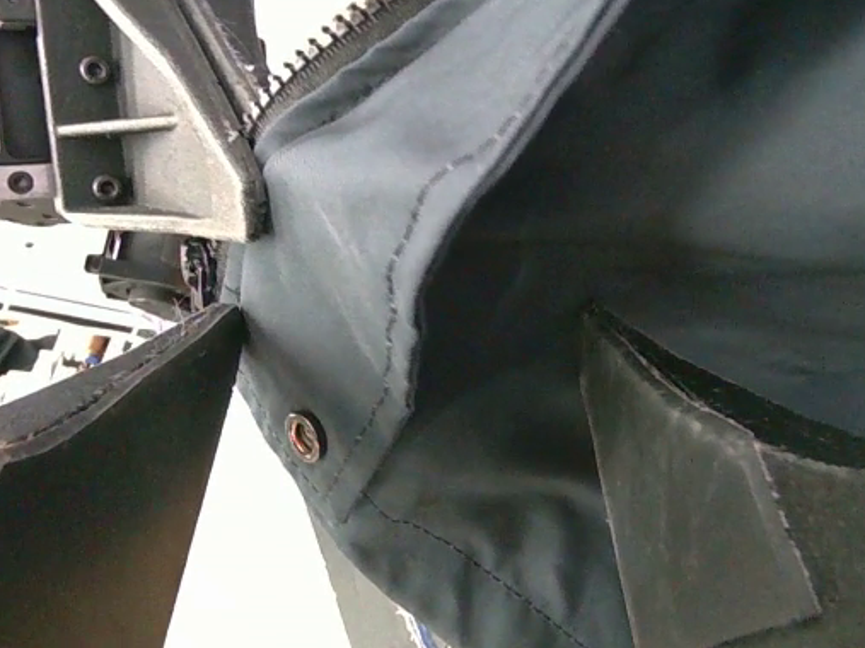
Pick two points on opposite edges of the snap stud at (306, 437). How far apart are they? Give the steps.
Physical size: about 1.0 cm
Endpoints: (297, 413), (316, 460)
Size in the image = sqrt((316 - 297)^2 + (460 - 413)^2) = 51 px
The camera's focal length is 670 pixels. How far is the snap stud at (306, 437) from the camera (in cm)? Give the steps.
Distance from the camera = focal length * physical size / size in the image = 670 * 1.0 / 51 = 13.1 cm
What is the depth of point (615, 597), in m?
0.151
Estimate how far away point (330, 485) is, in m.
0.136
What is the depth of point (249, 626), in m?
0.451
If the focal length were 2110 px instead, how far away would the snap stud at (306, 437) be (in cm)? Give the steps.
Distance from the camera = focal length * physical size / size in the image = 2110 * 1.0 / 51 = 41.4 cm
